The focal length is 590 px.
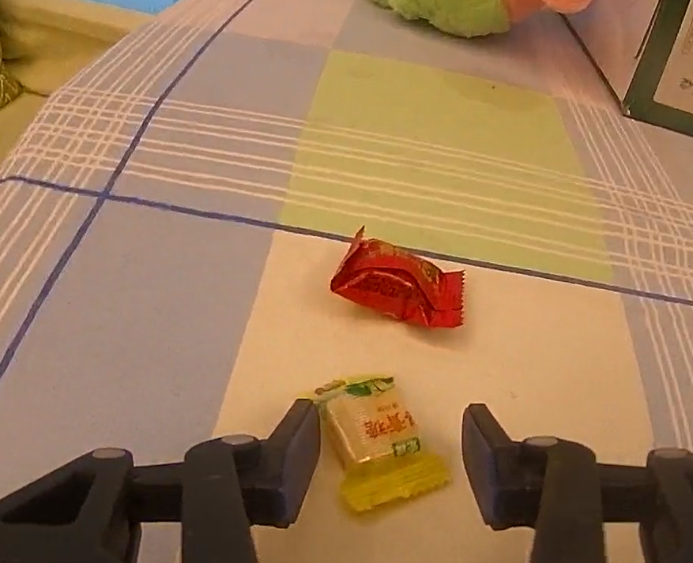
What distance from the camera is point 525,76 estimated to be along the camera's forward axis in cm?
36.9

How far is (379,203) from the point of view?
253 mm

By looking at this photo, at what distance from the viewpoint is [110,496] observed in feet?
0.265

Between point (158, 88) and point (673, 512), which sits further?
point (158, 88)

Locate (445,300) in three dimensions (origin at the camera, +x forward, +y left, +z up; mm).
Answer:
(206, -35, -7)

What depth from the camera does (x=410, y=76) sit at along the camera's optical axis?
1.126 ft

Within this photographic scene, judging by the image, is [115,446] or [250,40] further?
[250,40]

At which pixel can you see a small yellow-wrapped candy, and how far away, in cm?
(378, 443), 16.2 cm

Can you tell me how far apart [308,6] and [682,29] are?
26.7 centimetres

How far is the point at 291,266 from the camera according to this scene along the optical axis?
8.71 inches

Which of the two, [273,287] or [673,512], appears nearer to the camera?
[673,512]

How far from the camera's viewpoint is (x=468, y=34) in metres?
0.394

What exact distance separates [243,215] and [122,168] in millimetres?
65

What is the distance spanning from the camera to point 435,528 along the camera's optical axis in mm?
156

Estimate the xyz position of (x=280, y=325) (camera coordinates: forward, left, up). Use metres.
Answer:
(0.201, 0.023, -0.015)

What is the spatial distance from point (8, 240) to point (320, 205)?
132 millimetres

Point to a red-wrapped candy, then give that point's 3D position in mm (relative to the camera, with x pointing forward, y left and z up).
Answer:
(397, 284), at (202, -17, -1)

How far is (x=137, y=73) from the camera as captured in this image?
1.005 feet

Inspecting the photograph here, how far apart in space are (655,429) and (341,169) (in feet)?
0.569
